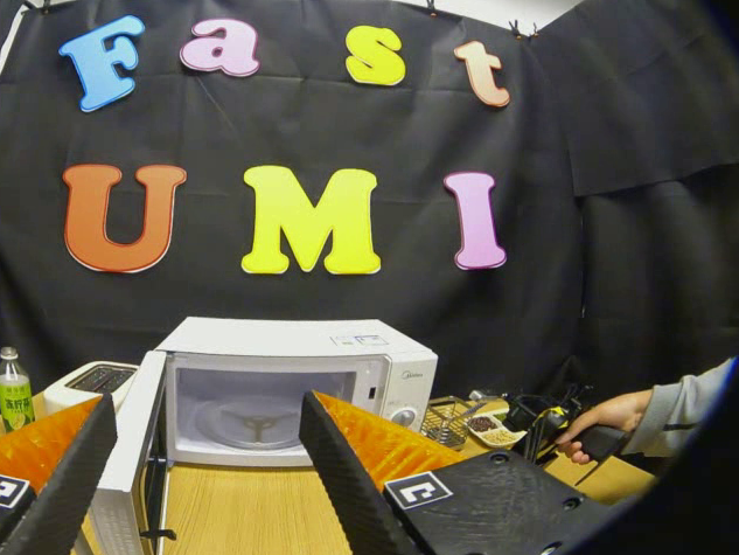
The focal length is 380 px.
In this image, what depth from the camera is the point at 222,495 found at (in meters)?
0.435

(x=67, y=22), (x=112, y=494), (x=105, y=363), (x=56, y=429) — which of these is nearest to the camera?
(x=56, y=429)

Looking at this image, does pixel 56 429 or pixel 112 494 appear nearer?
pixel 56 429

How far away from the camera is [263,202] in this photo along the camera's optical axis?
0.833 m

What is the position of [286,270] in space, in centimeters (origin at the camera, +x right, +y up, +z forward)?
(-19.2, 1.8, 85.3)

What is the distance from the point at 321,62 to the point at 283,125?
257 mm

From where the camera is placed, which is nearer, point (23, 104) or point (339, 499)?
point (339, 499)

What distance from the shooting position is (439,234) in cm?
96.5

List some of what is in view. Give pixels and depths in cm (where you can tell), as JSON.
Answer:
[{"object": "green bottle", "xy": [14, 392], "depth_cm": 34.6}, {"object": "microwave", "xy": [295, 387]}]

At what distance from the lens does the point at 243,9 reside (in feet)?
2.575

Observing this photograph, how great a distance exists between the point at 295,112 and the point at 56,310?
0.825m

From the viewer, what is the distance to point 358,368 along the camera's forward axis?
521 millimetres

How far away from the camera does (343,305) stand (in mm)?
896

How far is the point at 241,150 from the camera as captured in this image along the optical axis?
2.671 feet

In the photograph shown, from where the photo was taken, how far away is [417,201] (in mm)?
959

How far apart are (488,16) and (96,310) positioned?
1722 millimetres

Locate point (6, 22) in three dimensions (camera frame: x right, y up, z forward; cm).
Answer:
(-93.4, 85.1, 42.3)

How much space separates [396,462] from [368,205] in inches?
33.90
